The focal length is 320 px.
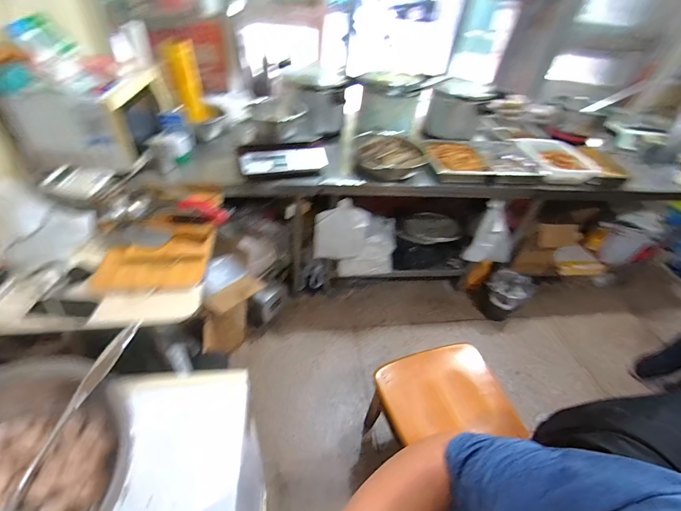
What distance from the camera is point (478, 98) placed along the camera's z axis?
5.365ft

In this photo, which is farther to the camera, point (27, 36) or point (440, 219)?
point (440, 219)

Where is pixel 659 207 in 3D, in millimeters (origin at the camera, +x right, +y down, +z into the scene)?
(1922, -287, 1944)

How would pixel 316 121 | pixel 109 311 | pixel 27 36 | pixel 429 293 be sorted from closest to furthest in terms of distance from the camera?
pixel 109 311, pixel 27 36, pixel 316 121, pixel 429 293

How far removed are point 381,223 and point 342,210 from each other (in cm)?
24.4

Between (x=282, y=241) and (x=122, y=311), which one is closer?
(x=122, y=311)

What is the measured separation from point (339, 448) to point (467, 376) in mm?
653

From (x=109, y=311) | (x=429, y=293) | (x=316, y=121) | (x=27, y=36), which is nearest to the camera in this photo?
(x=109, y=311)

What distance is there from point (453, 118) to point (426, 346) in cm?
130.2

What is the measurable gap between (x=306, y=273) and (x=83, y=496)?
141.7 cm

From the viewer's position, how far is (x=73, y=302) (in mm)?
862

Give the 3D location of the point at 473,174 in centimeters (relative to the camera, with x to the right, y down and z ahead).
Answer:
(59.0, -35.9, 142.9)

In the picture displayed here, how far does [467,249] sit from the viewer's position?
1.817 m

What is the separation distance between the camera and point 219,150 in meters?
1.550

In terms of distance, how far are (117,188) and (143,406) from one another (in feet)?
2.834

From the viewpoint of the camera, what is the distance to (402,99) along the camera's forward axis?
160.8 cm

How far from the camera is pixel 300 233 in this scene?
1617 millimetres

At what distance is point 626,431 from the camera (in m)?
0.632

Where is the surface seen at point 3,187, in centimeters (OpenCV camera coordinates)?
(-98.2, -19.7, 93.8)

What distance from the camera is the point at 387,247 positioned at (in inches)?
70.46

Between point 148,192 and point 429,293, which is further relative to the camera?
point 429,293

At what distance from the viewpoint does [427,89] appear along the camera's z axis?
1.638 m

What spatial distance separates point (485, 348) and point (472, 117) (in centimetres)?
130.2
